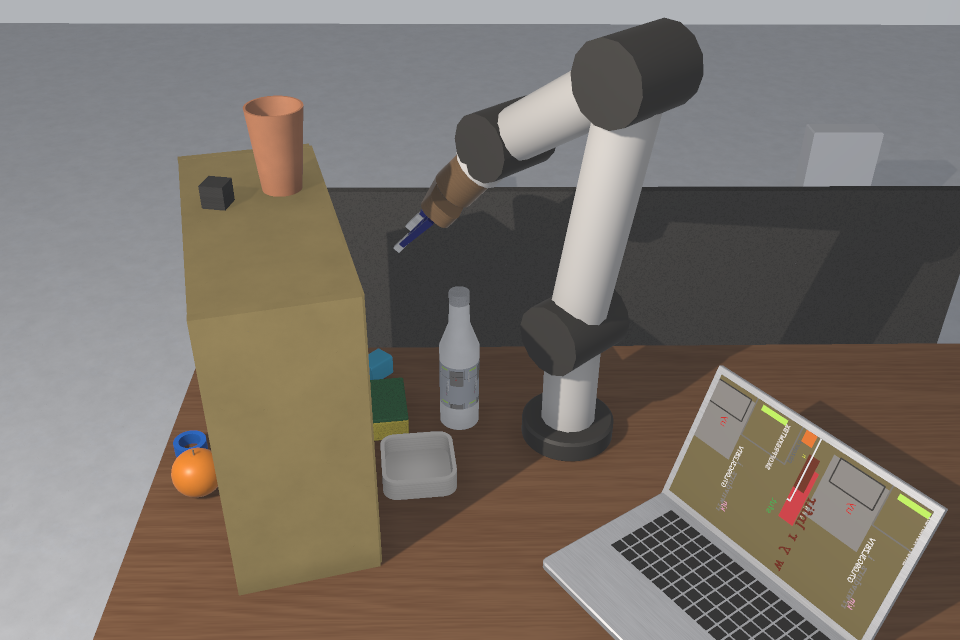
Q1. Tell me the distance from the viewpoint to the laptop located at (754, 535). [centimetres] No need to be exact. Say it as you would aloud.
A1. One hundred twenty-three centimetres

Q2. I'd like to know how much farther the bottle located at (459, 365) is than the cup located at (277, 142) from where the camera is. [centimetres] No need to be exact. Say it as you would aloud.
A2. Twenty-four centimetres

Q3. distance camera the tray located at (418, 465)
[centimetres] No need to be exact. Say it as you would aloud.
A3. One hundred thirty-nine centimetres

Q4. Give the depth of point (437, 386) relative to the camera. [centimetres] No need to be exact. Say it as you would aloud.
A4. One hundred fifty-six centimetres

Q5. Work out how far point (702, 40) is from the camera's viewpoint. [centimetres] No need to be exact. Say it as you would aloud.
A5. Five hundred thirty-eight centimetres

Q6. Estimate the true distance between the laptop located at (754, 535) and the bottle located at (459, 365). [centimetres] No need to be exact. Say it as you would aloud.
A6. Forty-seven centimetres

